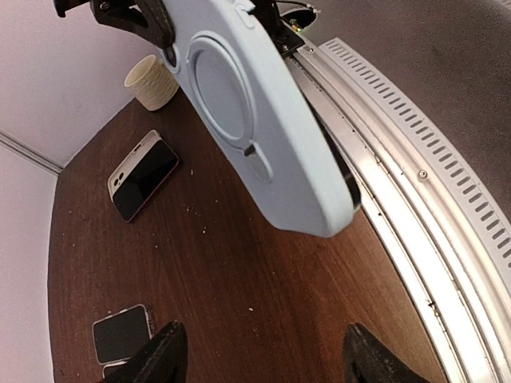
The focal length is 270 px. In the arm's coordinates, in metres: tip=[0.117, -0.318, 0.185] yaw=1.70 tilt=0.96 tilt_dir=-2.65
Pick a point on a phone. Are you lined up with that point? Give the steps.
Phone: pixel (152, 161)
Spot straight below the gripper: (344, 324)
Gap right in the image ~ -0.298 m
Gap up in the image ~ 0.260 m
Image right, in the arm's axes = (cos(yaw), sin(yaw)) = (cos(1.70), sin(1.70)) = (-0.129, 0.992)
Image up, in the arm's axes = (-sin(yaw), cos(yaw)) = (-0.992, -0.129)
Move = gap right * image right + gap up * image up = -0.298 * (-0.129, 0.992) + 0.260 * (-0.992, -0.129) = (-0.219, -0.329) m
Target = tip + move = (0.117, -0.318) + (-0.219, -0.329) = (-0.102, -0.647) m
Length of the move = sqrt((-0.219)**2 + (-0.329)**2) = 0.395 m
Lined up (within 0.02 m)? 0.395 >= 0.02, so no
